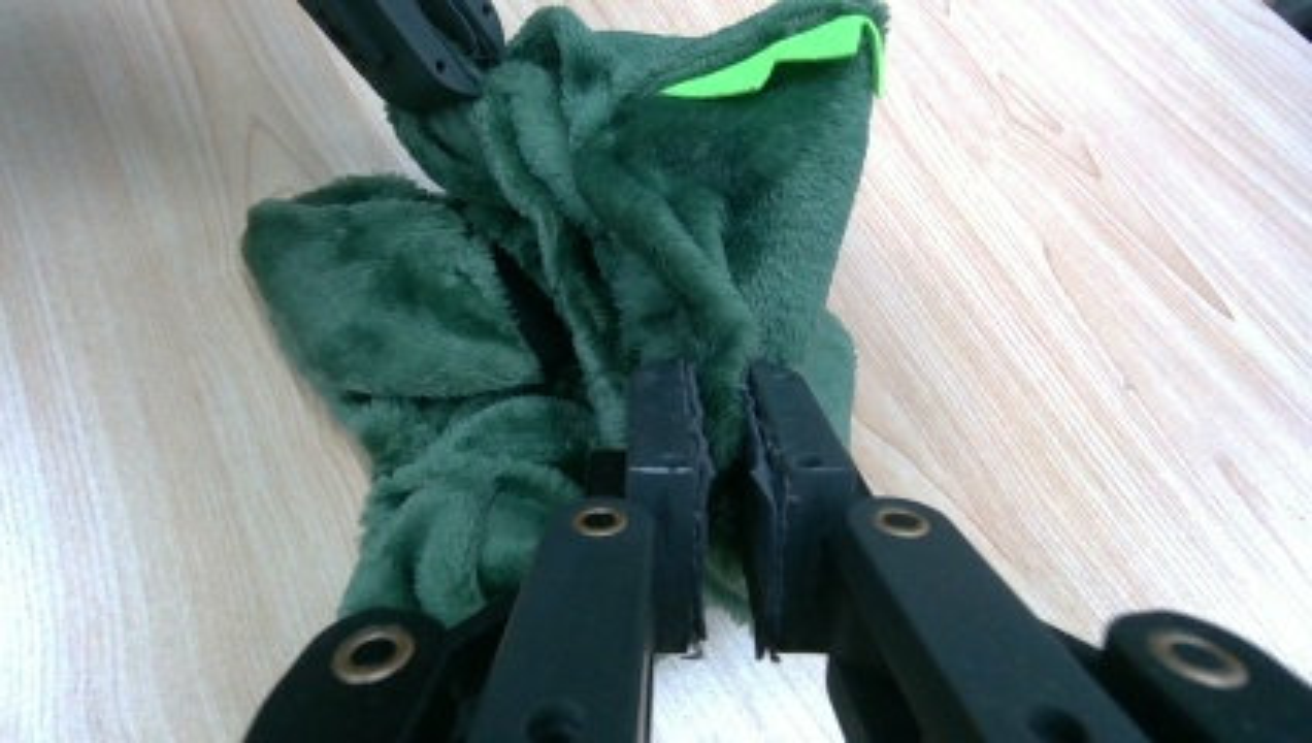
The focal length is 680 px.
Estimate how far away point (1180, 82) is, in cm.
31.0
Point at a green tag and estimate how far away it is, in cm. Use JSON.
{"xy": [830, 41], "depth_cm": 12.9}
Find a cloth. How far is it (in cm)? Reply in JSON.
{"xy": [620, 239], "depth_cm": 12.7}
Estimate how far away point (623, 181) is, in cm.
13.0
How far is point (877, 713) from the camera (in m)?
0.064
